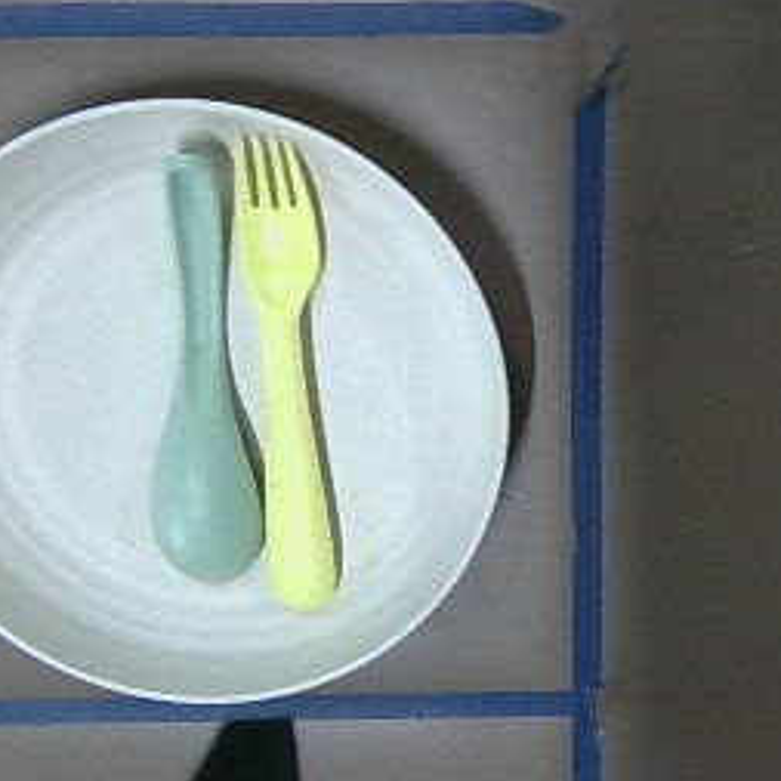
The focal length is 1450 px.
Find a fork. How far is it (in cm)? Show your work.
Position in the image: (282, 251)
Endpoints: (274, 139), (302, 610)
Size in pixels = sqrt((302 - 274)^2 + (610 - 139)^2) = 472 px
Physical size: about 16.3 cm
Depth = focal length * physical size / size in pixels = 1450 * 16.3 / 472 = 50.1 cm
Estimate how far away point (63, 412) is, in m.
0.496
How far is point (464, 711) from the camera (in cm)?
52.4
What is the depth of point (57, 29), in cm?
45.8
